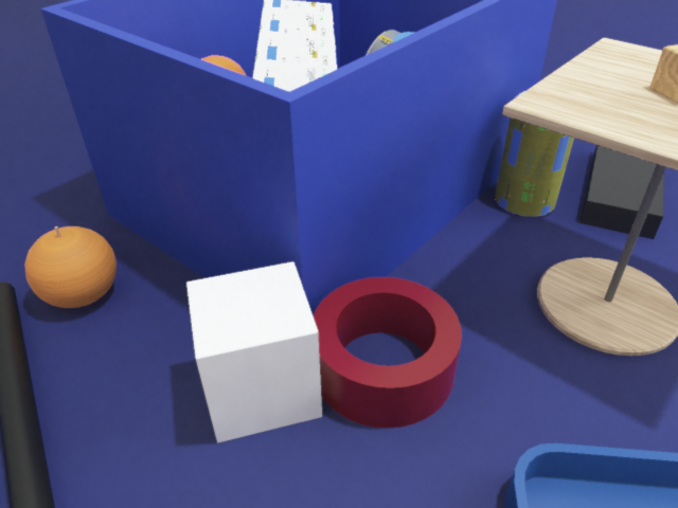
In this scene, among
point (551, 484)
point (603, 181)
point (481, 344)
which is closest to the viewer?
point (551, 484)

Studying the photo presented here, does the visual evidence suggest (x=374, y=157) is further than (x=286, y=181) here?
Yes

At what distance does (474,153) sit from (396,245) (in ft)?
0.46

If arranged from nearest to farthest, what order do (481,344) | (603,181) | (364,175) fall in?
(364,175) < (481,344) < (603,181)

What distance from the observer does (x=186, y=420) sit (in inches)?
17.00

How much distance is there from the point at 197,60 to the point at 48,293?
24.1 centimetres

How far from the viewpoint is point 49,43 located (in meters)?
1.06

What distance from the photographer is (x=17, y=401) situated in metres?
0.42

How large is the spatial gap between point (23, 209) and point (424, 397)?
50.5 centimetres

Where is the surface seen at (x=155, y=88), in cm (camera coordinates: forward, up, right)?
(44.1, 12.7, -14.1)

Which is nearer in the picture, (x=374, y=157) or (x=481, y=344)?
(x=374, y=157)

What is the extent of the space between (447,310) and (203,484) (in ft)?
0.72

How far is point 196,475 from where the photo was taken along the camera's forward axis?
1.304ft

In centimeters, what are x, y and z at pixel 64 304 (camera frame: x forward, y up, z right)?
(49.8, -4.4, -23.8)

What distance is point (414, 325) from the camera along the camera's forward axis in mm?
476

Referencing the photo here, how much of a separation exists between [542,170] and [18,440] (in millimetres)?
513

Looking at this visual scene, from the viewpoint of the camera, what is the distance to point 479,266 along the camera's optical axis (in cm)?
56.5

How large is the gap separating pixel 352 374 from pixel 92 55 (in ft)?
1.11

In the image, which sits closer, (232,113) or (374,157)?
(232,113)

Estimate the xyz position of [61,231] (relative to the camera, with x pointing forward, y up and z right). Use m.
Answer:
(0.503, 0.020, -0.243)

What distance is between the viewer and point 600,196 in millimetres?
603

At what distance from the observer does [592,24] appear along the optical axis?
111.2 centimetres

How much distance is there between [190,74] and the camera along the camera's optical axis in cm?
40.2
